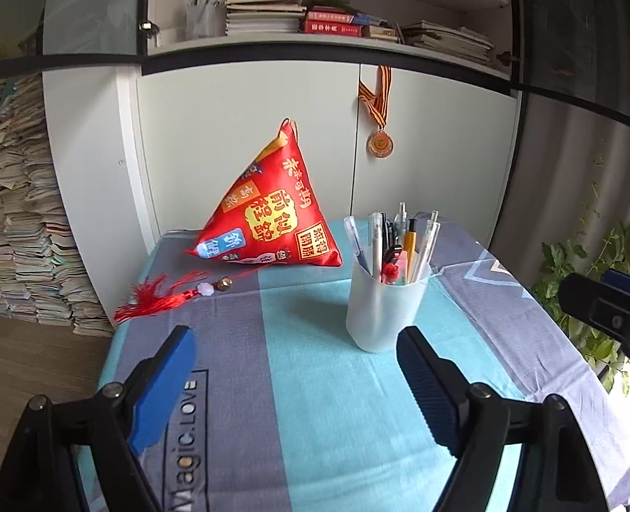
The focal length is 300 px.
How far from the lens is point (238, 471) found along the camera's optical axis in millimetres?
182

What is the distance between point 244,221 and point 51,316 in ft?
3.799

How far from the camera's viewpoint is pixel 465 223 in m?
0.863

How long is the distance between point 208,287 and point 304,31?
0.591 metres

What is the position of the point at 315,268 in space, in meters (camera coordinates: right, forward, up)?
(0.000, 0.418, -0.018)

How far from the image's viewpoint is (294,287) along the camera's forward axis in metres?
0.382

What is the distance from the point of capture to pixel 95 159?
1.702 ft

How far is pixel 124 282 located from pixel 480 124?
1.115 m

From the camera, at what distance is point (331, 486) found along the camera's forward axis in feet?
0.580

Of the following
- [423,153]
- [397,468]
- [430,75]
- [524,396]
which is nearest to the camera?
[397,468]

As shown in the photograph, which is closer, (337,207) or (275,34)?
(275,34)

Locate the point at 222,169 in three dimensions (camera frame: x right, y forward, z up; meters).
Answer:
(-0.219, 0.660, 0.207)

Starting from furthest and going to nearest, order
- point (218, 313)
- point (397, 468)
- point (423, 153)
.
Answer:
point (423, 153), point (218, 313), point (397, 468)

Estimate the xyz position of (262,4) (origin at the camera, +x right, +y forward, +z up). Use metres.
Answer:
(-0.117, 0.502, 0.596)

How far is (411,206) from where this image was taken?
31.39 inches

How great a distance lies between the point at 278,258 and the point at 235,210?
0.089m

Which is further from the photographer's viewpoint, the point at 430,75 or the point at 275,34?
the point at 430,75

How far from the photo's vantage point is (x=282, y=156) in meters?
0.366

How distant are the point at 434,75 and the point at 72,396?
4.783ft

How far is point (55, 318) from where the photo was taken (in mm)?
839

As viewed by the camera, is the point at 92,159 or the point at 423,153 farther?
the point at 423,153

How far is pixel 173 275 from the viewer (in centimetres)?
38.6

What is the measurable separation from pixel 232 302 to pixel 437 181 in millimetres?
666
